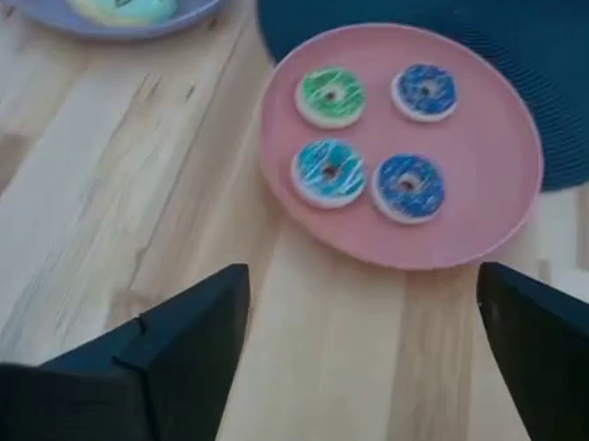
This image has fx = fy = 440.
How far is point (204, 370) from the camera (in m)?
0.078
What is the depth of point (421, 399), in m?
0.250
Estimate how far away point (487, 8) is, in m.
0.424
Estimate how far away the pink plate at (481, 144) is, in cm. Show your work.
Physical size ~ 19.4 cm
Edge pixels: (262, 147), (539, 147)
Size in pixels = 539 - 262 = 277 px
Distance = focal length * physical size / size in pixels = 440 * 19.4 / 277 = 30.8 cm
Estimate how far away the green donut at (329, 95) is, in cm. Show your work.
Physical size ~ 4.9 cm
Edge pixels: (297, 97), (364, 97)
Size in pixels = 364 - 297 = 67 px
Distance = focal length * physical size / size in pixels = 440 * 4.9 / 67 = 32.2 cm
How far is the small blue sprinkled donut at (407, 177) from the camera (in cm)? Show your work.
Physical size ~ 4.7 cm
Edge pixels: (374, 189), (444, 189)
Size in pixels = 444 - 374 = 70 px
Distance = focal length * physical size / size in pixels = 440 * 4.7 / 70 = 29.5 cm
